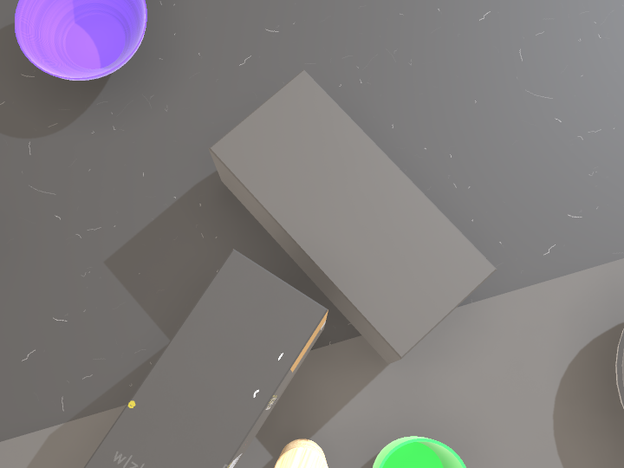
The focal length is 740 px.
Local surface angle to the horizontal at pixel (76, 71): 51 deg
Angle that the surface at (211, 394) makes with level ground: 0 deg
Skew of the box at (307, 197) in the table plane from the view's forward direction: 43 deg
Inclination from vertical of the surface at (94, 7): 41 deg
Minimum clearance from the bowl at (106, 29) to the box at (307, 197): 88 mm
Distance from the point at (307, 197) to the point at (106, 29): 200 mm
